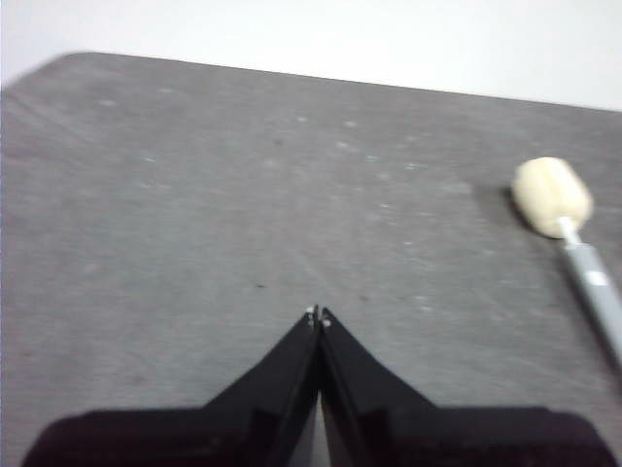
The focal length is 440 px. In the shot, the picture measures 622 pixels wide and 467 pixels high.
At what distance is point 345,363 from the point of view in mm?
96

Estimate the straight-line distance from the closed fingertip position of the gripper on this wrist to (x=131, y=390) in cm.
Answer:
14.3

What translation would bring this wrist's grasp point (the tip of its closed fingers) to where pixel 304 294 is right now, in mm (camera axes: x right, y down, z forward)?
(-9, 14, 168)

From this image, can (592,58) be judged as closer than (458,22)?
No

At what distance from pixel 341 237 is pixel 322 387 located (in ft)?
0.828

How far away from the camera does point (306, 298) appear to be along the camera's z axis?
298 mm

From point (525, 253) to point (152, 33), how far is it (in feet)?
2.030

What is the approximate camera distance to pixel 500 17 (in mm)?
698

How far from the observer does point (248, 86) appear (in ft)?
2.146

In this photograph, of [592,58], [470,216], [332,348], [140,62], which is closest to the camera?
[332,348]

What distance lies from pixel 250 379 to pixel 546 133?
0.676 m

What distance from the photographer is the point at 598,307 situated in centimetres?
30.9

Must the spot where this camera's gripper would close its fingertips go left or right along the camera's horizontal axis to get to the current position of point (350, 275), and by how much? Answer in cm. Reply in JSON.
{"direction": "right", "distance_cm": 2.4}

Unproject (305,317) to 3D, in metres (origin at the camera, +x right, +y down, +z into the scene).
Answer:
(-0.004, 0.023, 0.123)

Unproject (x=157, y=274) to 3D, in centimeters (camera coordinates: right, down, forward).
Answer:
(-10.9, 2.8, 30.0)

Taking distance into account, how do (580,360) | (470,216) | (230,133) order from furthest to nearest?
1. (230,133)
2. (470,216)
3. (580,360)

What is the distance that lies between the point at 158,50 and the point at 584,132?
0.666 metres

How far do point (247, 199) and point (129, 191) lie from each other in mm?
100

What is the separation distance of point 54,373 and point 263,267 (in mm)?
140

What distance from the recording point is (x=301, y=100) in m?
0.631

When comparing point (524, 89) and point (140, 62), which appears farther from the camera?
point (524, 89)

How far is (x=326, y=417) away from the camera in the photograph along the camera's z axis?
111 millimetres

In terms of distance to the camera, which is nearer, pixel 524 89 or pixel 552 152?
pixel 552 152

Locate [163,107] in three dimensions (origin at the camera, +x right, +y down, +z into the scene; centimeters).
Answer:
(-19.0, -15.6, 54.6)

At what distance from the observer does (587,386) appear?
0.863 ft

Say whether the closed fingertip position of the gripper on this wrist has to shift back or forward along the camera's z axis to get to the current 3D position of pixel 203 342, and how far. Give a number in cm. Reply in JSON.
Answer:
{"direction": "forward", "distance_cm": 12.3}

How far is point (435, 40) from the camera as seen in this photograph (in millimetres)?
712
